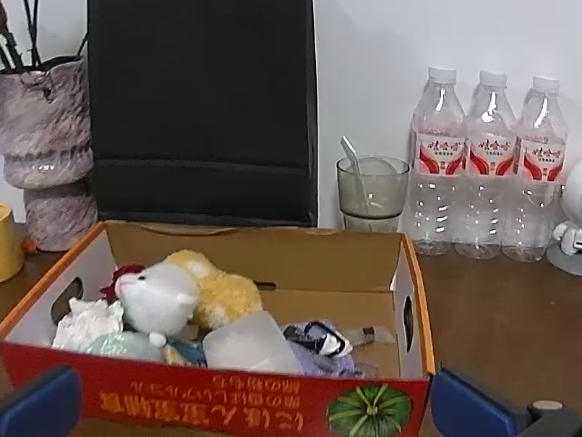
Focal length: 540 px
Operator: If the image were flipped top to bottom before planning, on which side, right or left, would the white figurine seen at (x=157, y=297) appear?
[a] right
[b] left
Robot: b
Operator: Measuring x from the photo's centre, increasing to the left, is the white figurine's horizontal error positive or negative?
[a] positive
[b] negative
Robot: a
